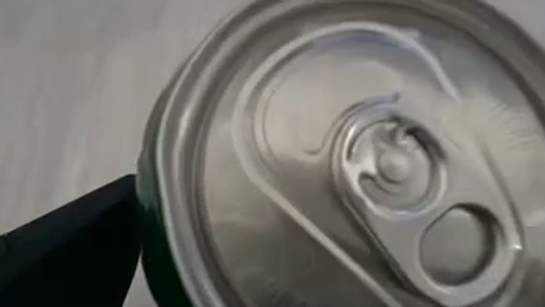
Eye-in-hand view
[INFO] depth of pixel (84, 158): 185 millimeters.
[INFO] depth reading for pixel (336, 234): 72 millimeters.
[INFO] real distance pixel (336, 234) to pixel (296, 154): 13 millimeters.
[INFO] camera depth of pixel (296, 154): 76 millimeters.
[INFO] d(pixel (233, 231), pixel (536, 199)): 45 millimeters.
